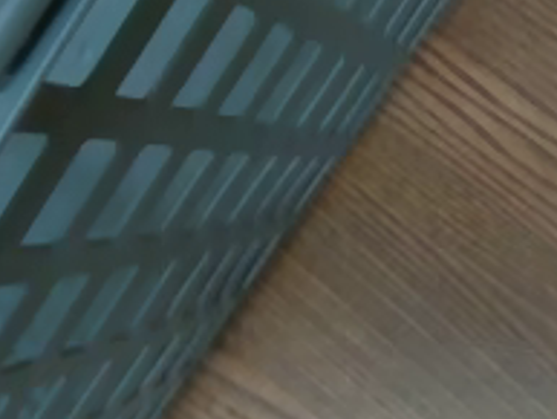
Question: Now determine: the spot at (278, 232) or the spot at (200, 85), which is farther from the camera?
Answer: The spot at (278, 232)

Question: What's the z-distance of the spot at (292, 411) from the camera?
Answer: 416 millimetres

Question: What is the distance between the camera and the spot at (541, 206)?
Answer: 375 millimetres

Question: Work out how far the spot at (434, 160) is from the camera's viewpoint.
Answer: 394 millimetres

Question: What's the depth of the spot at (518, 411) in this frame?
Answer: 376 millimetres

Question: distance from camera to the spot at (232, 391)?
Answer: 428 millimetres

